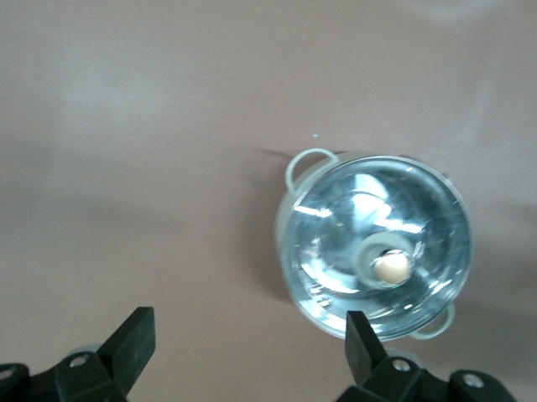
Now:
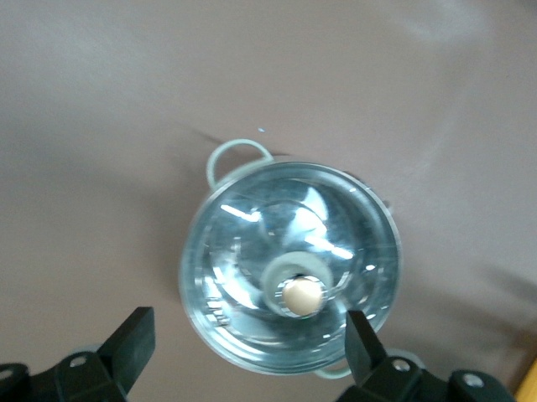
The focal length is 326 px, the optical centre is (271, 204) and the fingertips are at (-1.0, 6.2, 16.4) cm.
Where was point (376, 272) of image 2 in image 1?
[448, 238]
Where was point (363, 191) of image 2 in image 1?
[422, 169]
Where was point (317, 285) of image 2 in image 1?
[402, 255]
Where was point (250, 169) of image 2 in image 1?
[321, 173]
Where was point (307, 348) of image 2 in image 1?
[408, 311]
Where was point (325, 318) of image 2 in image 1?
[414, 284]
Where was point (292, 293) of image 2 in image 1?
[383, 268]
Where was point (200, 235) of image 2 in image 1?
[291, 239]
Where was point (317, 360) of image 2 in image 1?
[416, 321]
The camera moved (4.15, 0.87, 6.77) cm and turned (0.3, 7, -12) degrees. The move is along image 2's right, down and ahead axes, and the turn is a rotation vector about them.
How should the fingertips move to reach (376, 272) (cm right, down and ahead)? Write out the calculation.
Same point in image 1: (448, 238)
Lens distortion: small
Corrected for the turn = (448, 238) rotated by (-0.3, -7, 12) degrees = (390, 268)
Shift in x = 390 - 376 = 14 px
Pixels from centre = 390 - 271 = 119 px
Depth = (focal length * move right - pixels from centre * move ahead) / shift = (326 * 4.15 - 119 * 6.77) / 14 = (1352.9 - 805.63) / 14 = 547.27 / 14 = 39.1 cm
Right of the camera = (x - centre x) * depth / focal length = (376 - 271) * 39.1 / 326 = 12.6 cm
Down from the camera = (y - centre y) * depth / focal length = (272 - 204) * 39.1 / 326 = 8.2 cm
Offset = (right, down, depth) - fingertips = (12.6, 8.2, 39.1) - (-1.0, 6.2, 16.4) = (13.6, 2.0, 22.7) cm
Between the fingers? no
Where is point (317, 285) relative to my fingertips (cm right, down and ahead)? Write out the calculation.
Same point in image 1: (402, 255)
Lens distortion: small
Corrected for the turn = (402, 255) rotated by (-0.3, -7, 12) degrees = (345, 276)
Shift in x = 345 - 317 = 28 px
Pixels from centre = 345 - 271 = 74 px
Depth = (focal length * move right - pixels from centre * move ahead) / shift = (326 * 4.15 - 74 * 6.77) / 28 = (1352.9 - 500.98) / 28 = 851.92 / 28 = 30.4 cm
Right of the camera = (x - centre x) * depth / focal length = (317 - 271) * 30.4 / 326 = 4.3 cm
Down from the camera = (y - centre y) * depth / focal length = (285 - 204) * 30.4 / 326 = 7.6 cm
Offset = (right, down, depth) - fingertips = (4.3, 7.6, 30.4) - (-1.0, 6.2, 16.4) = (5.3, 1.4, 14.0) cm
Between the fingers? no
